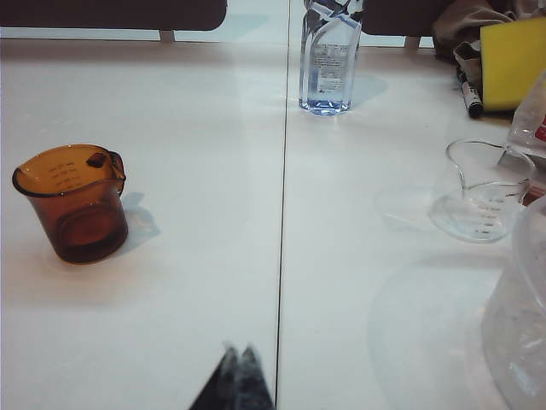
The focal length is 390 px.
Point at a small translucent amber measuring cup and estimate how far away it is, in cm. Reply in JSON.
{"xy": [74, 200], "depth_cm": 23.3}
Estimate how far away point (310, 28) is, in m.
0.401
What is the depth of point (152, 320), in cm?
23.2
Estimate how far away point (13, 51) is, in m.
0.603
